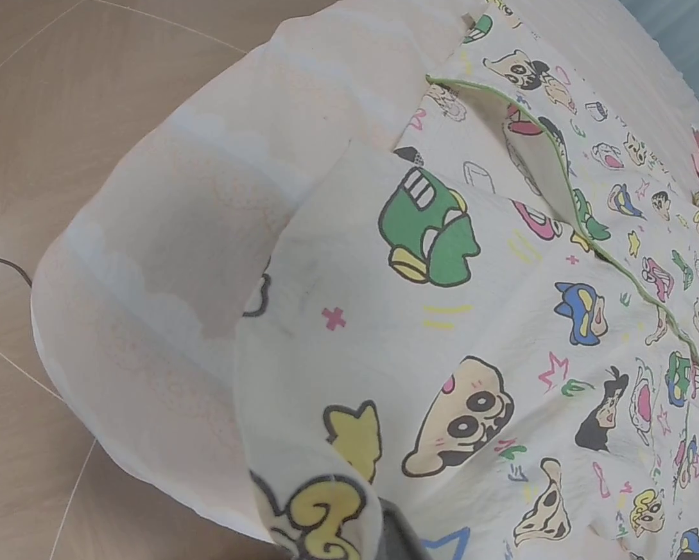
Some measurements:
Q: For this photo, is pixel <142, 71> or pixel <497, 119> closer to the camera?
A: Pixel <497, 119> is closer to the camera.
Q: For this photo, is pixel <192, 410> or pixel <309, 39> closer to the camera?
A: Pixel <192, 410> is closer to the camera.
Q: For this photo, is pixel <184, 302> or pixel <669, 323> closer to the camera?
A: Pixel <184, 302> is closer to the camera.
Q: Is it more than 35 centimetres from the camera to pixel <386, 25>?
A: Nope
